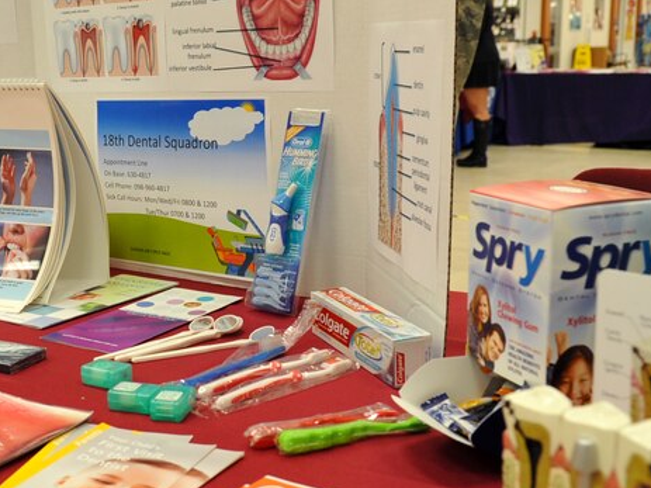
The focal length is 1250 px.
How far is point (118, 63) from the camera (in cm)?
136.9
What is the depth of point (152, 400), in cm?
91.6
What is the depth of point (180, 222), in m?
1.336
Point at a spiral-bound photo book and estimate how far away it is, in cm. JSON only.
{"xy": [2, 198], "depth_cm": 128.1}
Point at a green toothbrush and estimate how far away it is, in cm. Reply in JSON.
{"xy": [340, 435], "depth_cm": 85.6}
